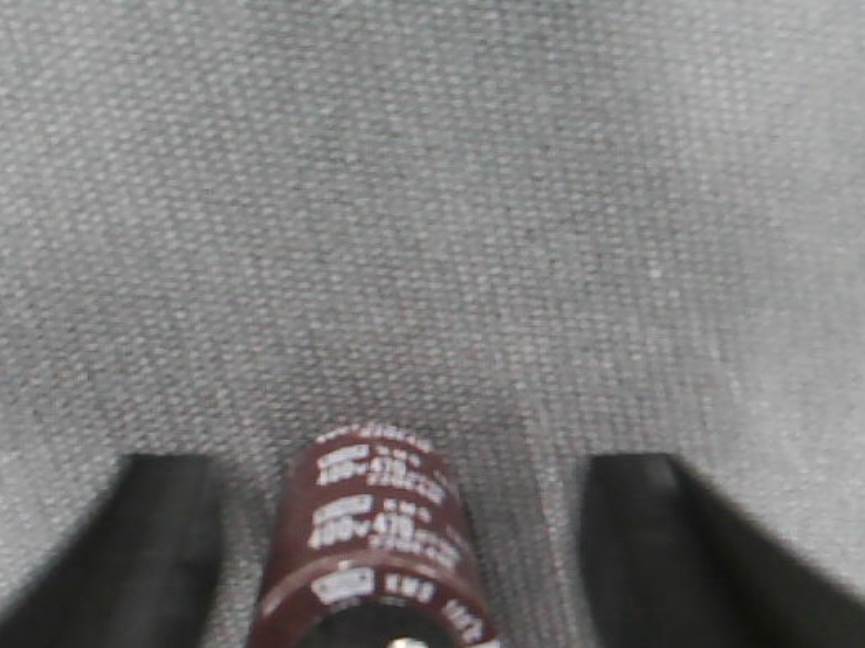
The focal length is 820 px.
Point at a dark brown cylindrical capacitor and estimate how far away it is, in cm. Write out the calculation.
Pixel: (371, 567)
Endpoints: (265, 569), (477, 569)
Apparent size = 477 - 265 = 212 px
Physical size: about 2.5 cm
Distance = focal length * physical size / apparent size = 820 * 2.5 / 212 = 9.7 cm
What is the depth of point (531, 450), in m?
0.138
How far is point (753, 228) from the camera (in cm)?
13.0
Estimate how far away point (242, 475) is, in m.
0.136
